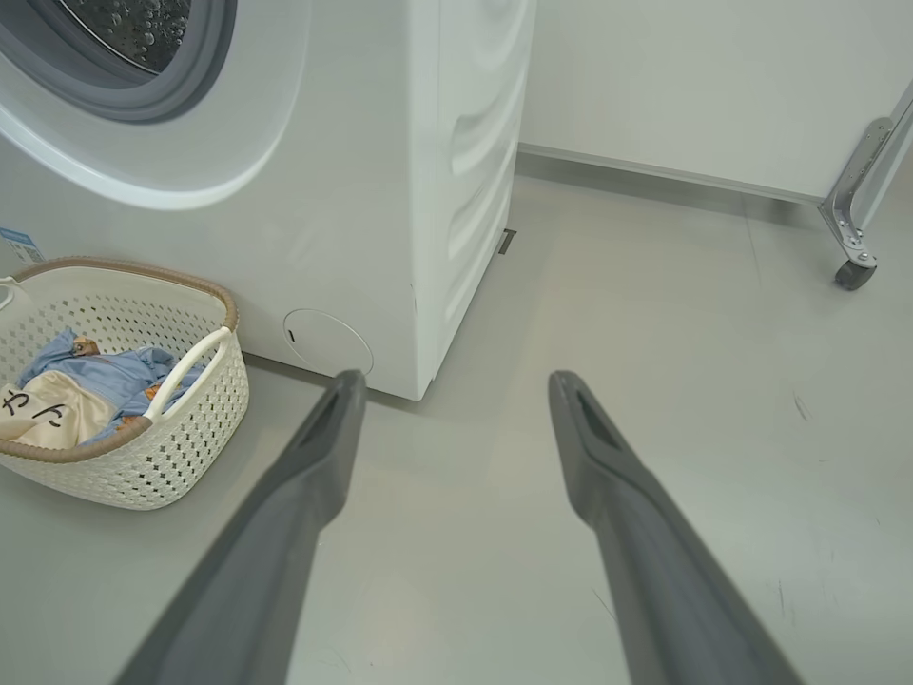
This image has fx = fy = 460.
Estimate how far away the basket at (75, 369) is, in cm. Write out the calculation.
True size: about 25.4 cm
Edge pixels: (38, 481), (111, 262)
Size in pixels = sqrt((111 - 38)^2 + (481 - 262)^2) = 231 px
Distance from the camera = focal length * true size / size in pixels = 460 * 25.4 / 231 = 50.6 cm
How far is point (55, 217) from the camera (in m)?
0.522
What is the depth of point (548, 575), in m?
0.450
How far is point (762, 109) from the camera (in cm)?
78.6
